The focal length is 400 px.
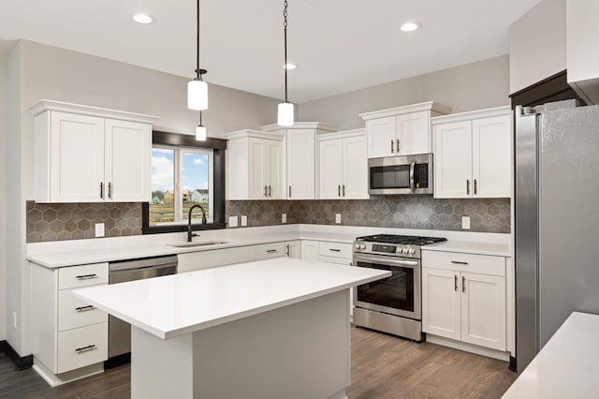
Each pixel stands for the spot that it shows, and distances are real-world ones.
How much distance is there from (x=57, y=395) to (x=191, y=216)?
7.23 ft

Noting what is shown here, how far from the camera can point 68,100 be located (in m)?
3.56

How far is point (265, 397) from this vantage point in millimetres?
2123

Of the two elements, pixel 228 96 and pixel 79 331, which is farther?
pixel 228 96

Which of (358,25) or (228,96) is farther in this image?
(228,96)

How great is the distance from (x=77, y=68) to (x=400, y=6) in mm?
2879

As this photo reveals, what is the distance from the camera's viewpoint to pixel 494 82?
3918 mm

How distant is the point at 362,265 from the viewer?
13.8ft

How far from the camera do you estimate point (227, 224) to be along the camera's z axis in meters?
4.85

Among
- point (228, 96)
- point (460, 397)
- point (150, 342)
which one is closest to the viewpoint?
point (150, 342)

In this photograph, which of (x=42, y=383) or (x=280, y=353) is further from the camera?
(x=42, y=383)

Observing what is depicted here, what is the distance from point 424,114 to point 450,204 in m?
1.00

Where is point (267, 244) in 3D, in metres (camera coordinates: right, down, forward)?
(-0.36, 0.51, 4.43)

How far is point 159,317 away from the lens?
1625 millimetres

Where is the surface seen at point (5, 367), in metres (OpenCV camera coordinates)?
(-2.46, 1.41, 3.30)

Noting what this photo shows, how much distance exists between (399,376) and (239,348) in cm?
166

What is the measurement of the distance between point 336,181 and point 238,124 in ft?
4.71

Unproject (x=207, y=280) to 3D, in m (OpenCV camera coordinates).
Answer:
(-0.54, 0.48, 2.32)

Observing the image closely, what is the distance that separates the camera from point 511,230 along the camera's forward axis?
337 cm

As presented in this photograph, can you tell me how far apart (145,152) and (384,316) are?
2840mm

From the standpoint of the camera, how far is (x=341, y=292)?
263cm

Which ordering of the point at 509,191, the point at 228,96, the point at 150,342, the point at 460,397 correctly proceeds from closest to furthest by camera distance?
the point at 150,342 → the point at 460,397 → the point at 509,191 → the point at 228,96

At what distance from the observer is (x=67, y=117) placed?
321cm
